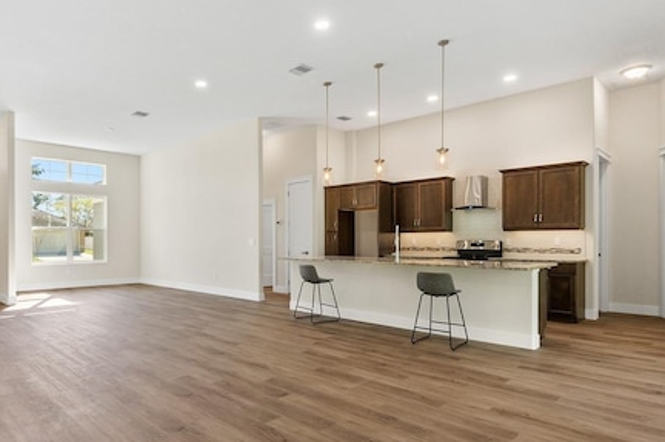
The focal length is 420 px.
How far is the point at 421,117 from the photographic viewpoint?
28.4ft

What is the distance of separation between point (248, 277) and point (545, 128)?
5.69m

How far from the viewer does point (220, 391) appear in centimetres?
315

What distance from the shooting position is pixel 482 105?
7911 mm

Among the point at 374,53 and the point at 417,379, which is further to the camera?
the point at 374,53

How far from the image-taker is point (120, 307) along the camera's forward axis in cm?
701

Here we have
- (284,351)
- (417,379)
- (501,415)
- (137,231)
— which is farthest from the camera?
(137,231)

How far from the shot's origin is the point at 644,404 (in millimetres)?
3333

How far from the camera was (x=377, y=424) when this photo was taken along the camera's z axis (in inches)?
107

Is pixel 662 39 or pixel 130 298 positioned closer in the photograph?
pixel 662 39

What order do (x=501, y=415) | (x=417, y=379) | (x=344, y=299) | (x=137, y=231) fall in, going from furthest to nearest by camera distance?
(x=137, y=231) → (x=344, y=299) → (x=417, y=379) → (x=501, y=415)

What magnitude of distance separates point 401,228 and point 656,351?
4317mm

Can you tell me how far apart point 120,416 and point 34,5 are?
13.4ft

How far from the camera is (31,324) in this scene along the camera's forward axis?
5.42m

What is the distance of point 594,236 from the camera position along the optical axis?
6.76m

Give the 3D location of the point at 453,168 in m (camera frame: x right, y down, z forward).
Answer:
(2.11, -0.91, 8.11)

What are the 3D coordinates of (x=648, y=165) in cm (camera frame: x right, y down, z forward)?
(479, -81, 735)

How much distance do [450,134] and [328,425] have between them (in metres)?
6.59

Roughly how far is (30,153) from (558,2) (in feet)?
33.8

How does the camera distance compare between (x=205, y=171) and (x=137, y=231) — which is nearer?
(x=205, y=171)

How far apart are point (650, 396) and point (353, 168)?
6.94m

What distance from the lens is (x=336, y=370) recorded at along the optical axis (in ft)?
12.5

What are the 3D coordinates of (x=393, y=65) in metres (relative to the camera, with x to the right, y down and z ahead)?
(0.77, -2.09, 6.08)
